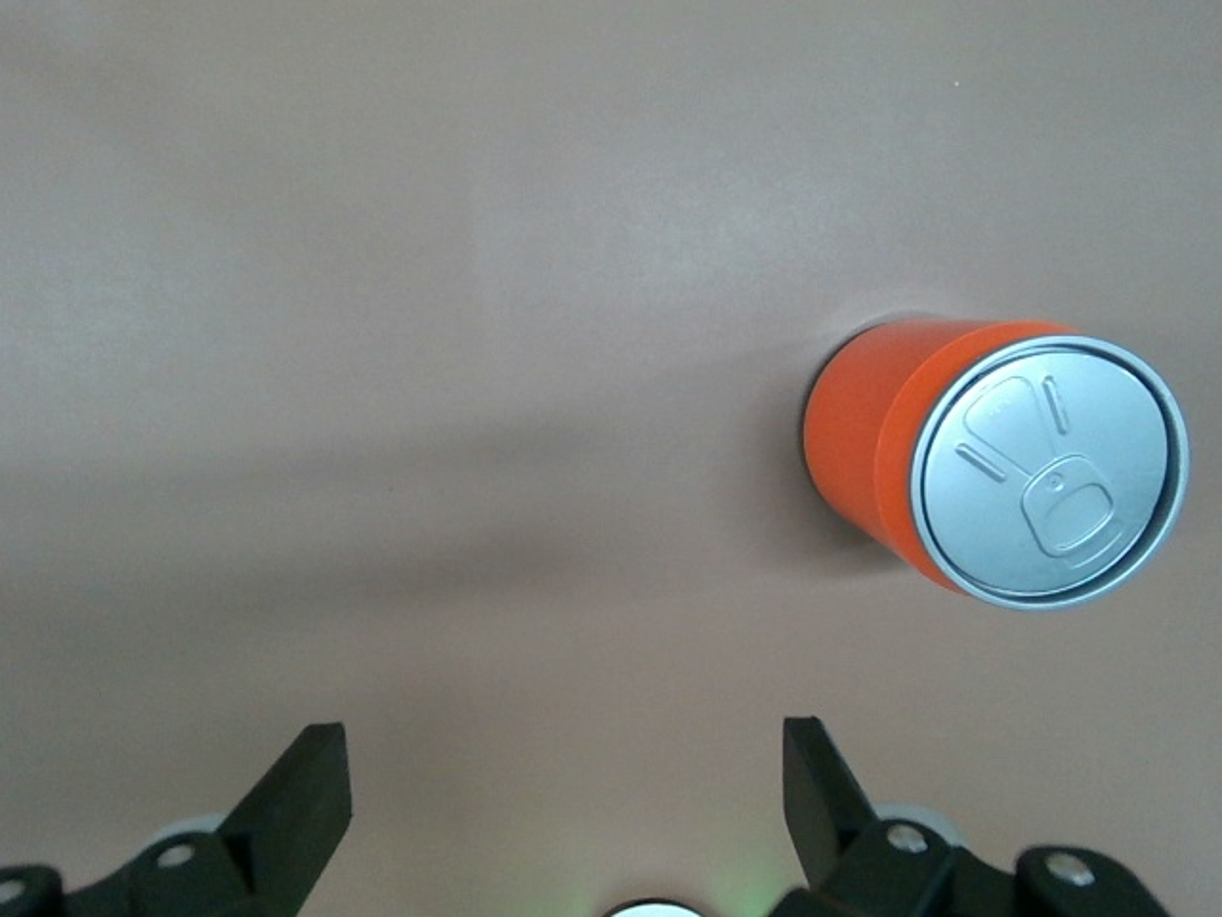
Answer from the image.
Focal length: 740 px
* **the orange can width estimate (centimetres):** 16.5
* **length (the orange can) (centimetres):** 25.2
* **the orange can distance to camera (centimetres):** 42.4
